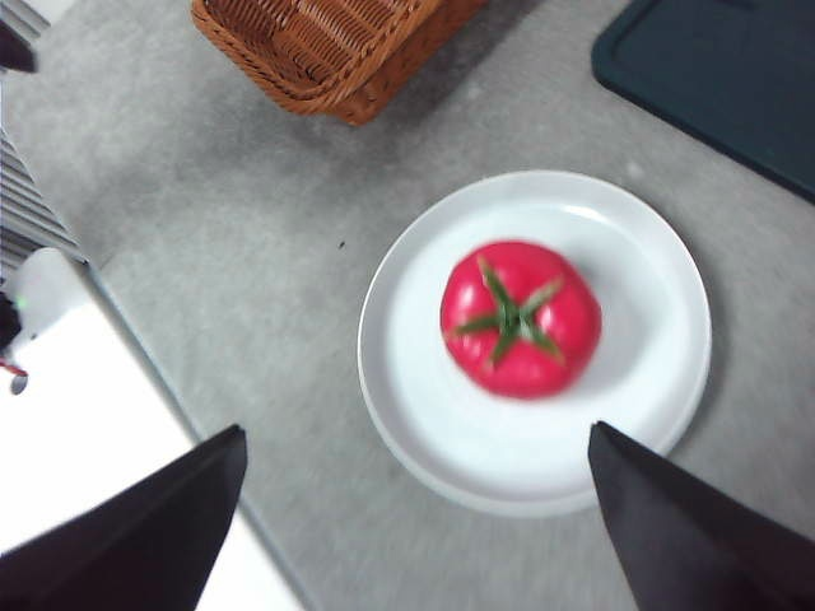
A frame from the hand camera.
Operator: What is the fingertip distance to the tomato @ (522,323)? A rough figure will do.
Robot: The fingertips are 15 cm from the tomato @ (522,323).
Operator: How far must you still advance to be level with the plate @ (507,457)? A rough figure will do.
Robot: 15 cm forward.
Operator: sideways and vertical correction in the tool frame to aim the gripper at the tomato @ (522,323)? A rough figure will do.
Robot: Aligning the claw with the tomato @ (522,323) in the gripper's own frame takes 5 cm to the right and 3 cm down.
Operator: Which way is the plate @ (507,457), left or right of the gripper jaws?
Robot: I'd say right.
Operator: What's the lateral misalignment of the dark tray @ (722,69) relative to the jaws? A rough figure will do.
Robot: My estimate is 17 cm to the right.
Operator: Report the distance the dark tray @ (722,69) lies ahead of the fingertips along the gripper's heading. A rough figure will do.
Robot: About 25 cm.
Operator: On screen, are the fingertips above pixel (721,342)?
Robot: No.
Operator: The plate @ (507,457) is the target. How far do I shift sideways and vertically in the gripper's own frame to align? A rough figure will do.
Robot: To center the plate @ (507,457) on the tool axis, the gripper moves 5 cm to the right and 11 cm down.
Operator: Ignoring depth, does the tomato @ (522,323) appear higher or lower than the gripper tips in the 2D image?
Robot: The tomato @ (522,323) is higher in the 2D image.
